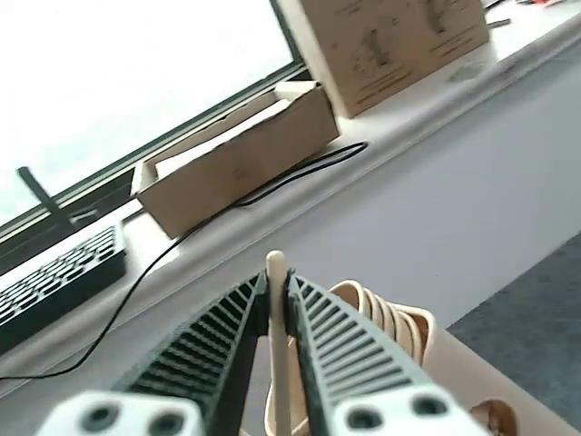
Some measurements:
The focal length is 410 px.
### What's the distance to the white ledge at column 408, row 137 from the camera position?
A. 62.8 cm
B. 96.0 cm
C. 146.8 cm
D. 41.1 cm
D. 41.1 cm

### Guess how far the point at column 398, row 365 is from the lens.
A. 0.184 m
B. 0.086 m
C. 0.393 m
B. 0.086 m

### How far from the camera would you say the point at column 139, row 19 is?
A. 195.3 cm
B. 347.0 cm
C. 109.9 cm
C. 109.9 cm

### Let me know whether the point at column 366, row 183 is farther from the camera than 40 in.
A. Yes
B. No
B. No

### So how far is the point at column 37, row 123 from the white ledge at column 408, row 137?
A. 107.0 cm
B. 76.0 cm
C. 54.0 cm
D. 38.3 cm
A. 107.0 cm

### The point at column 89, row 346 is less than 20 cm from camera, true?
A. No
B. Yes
A. No

